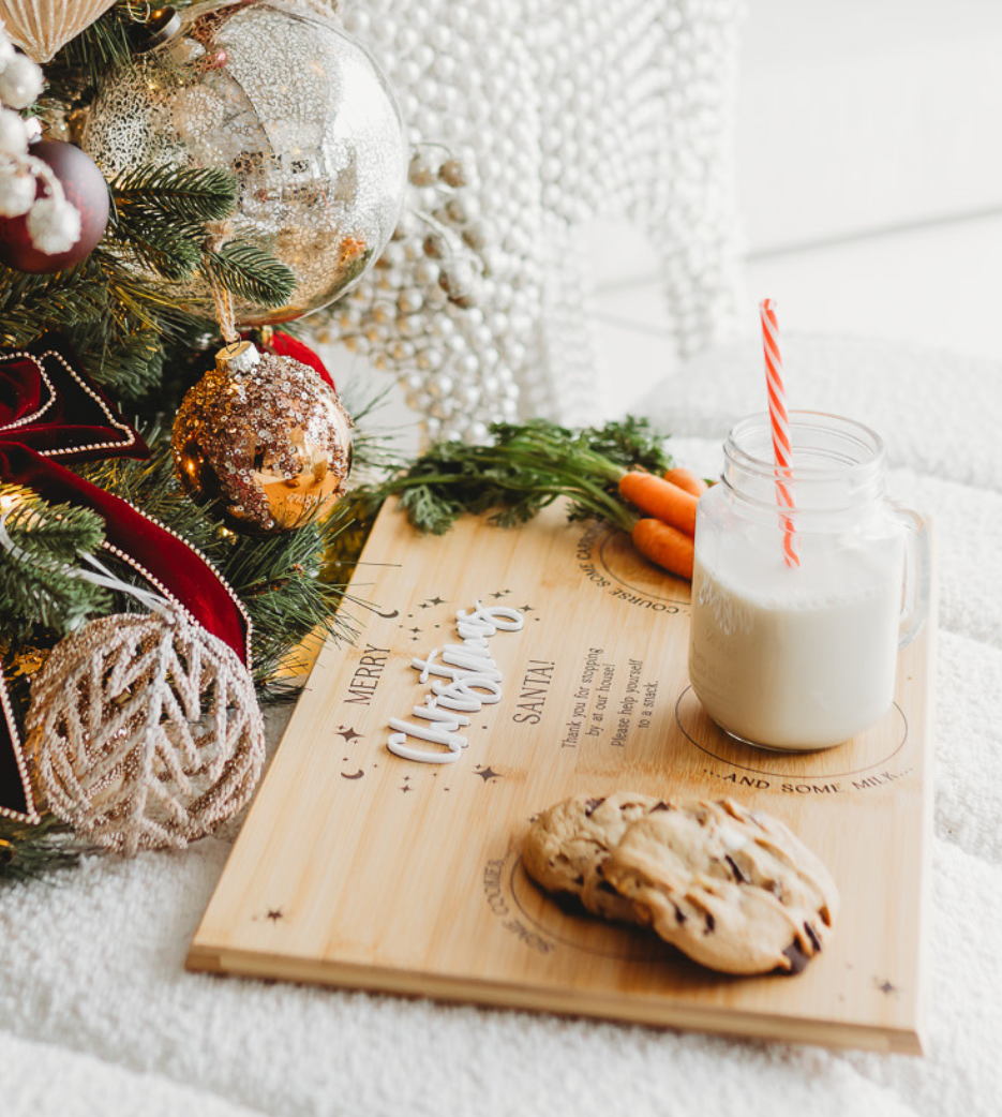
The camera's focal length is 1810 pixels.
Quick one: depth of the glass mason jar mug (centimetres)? Roughly 68.2 cm from the viewpoint.
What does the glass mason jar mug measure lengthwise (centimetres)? close to 12.9 cm
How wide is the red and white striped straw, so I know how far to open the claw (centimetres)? I'd say 0.6 cm.
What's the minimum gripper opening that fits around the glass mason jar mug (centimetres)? 9.0 cm, roughly.
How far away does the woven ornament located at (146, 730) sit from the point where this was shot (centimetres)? It's roughly 65.4 cm from the lens.
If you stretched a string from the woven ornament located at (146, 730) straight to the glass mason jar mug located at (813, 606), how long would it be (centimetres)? 25.2 cm
